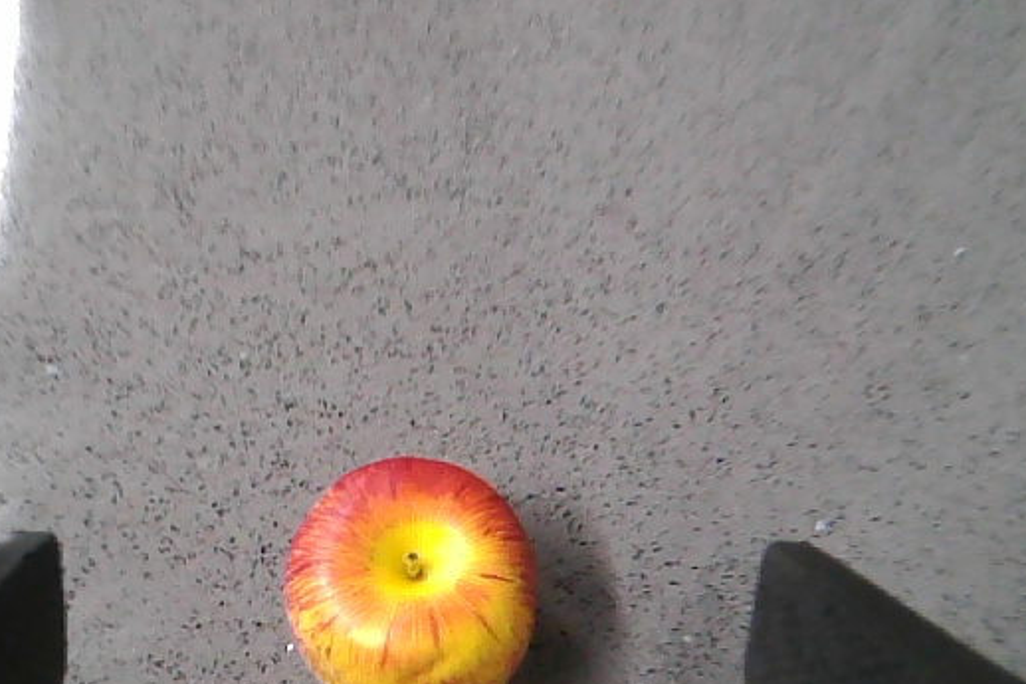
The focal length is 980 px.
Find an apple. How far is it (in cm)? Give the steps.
Pixel: (412, 591)
Edges: (284, 591), (535, 591)
Size in pixels = 535 - 284 = 251 px
Physical size ≈ 6.9 cm
Depth = focal length · physical size / size in pixels = 980 · 6.9 / 251 = 26.9 cm
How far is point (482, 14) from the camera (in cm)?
45.3
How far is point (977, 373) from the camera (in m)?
0.36
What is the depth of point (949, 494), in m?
0.34
